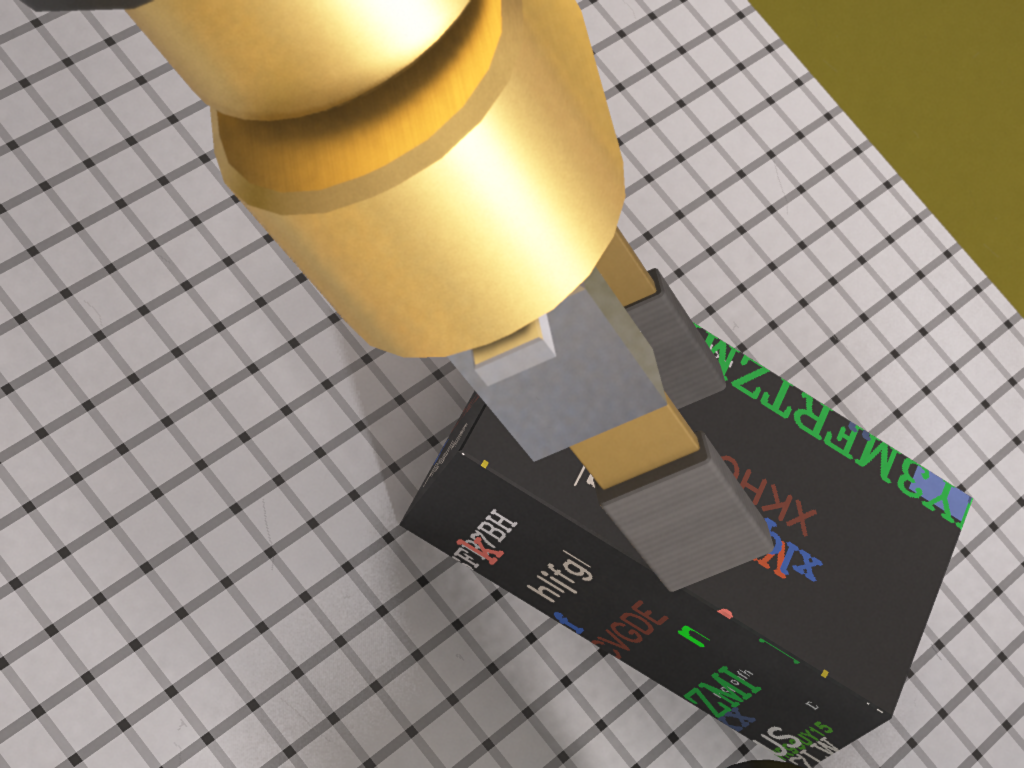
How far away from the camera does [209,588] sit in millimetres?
674

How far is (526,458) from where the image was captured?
0.66 meters

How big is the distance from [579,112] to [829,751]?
0.41 metres

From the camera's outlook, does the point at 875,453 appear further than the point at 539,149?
Yes

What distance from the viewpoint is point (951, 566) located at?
2.560 ft

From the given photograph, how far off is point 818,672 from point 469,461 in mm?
129

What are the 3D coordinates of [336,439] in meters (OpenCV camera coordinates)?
(-0.059, 0.019, 0.713)

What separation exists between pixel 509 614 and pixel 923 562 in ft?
0.46

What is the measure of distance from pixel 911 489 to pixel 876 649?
6.2 centimetres

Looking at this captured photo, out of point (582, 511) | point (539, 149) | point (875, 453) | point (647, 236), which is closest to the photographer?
point (539, 149)

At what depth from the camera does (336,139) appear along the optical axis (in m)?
0.32

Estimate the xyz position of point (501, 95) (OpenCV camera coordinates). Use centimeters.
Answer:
(-0.2, -4.3, 31.4)

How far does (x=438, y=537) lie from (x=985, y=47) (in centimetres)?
124.7

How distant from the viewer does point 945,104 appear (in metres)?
1.77

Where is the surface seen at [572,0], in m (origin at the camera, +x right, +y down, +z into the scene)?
(0.011, -0.068, 0.372)

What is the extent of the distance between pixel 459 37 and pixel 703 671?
40.9cm

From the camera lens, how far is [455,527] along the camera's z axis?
69.2 cm

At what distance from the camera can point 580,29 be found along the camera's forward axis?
1.203 ft

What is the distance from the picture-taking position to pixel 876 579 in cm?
68.9

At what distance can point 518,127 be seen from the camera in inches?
12.54

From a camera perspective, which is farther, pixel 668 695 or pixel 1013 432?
pixel 1013 432

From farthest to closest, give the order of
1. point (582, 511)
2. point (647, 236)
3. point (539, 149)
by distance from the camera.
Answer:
1. point (647, 236)
2. point (582, 511)
3. point (539, 149)

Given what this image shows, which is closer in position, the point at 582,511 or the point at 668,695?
the point at 582,511
